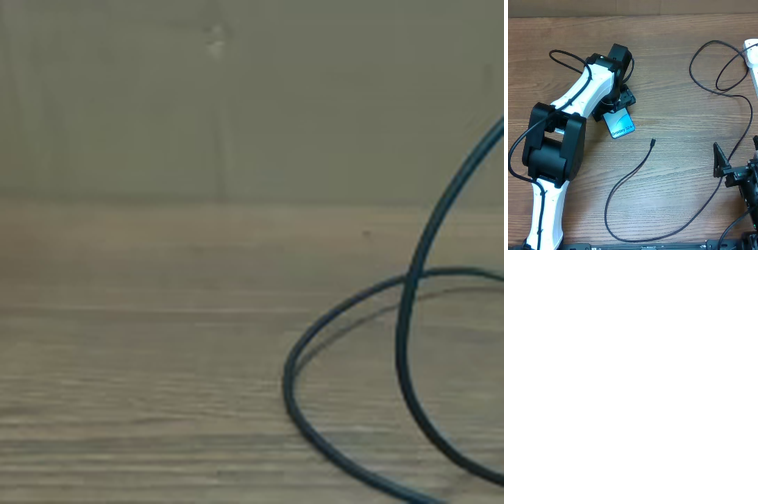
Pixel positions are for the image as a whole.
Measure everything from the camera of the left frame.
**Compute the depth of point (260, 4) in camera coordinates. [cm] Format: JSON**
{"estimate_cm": 58.4}

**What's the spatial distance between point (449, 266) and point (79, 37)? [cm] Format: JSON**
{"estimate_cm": 29.2}

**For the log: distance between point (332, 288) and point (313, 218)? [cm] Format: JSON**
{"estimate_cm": 10.1}

